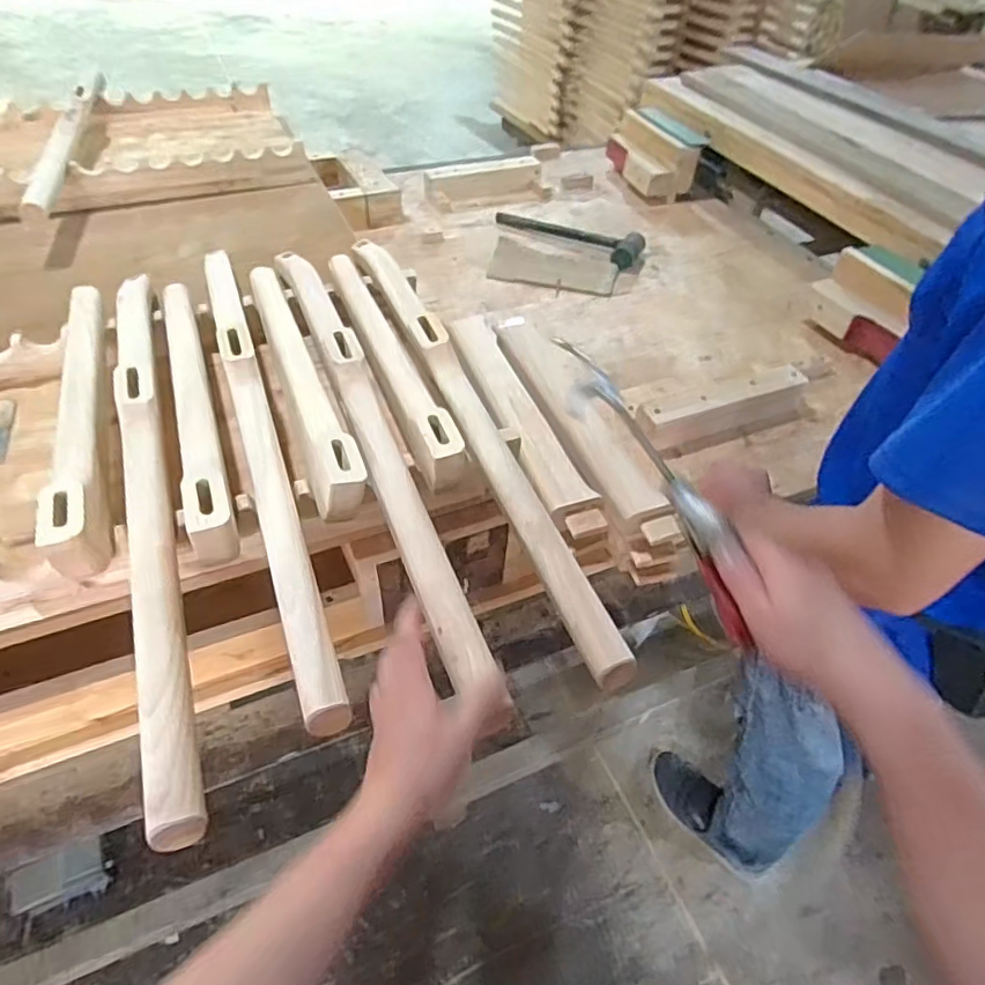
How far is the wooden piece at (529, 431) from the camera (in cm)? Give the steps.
Edge pixels: (455, 320), (597, 540)
Physical span ~ 31.0 cm
Span in pixels = sqrt((597 - 455)**2 + (540 - 320)**2) = 262 px
Focal length ~ 650 px
Depth = focal length * physical span / span in pixels = 650 * 31.0 / 262 = 76.9 cm
